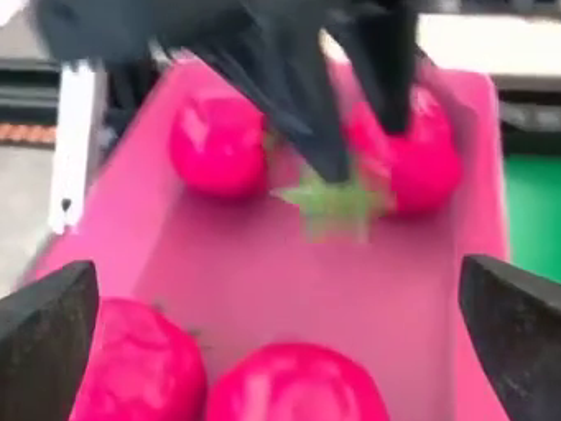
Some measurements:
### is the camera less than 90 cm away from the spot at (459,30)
Yep.

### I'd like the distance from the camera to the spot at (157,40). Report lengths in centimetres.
11.6

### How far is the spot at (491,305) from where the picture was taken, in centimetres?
10.1

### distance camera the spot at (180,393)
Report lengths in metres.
0.207

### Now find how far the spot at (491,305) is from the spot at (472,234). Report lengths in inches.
7.3

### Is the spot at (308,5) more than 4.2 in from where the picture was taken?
Yep.

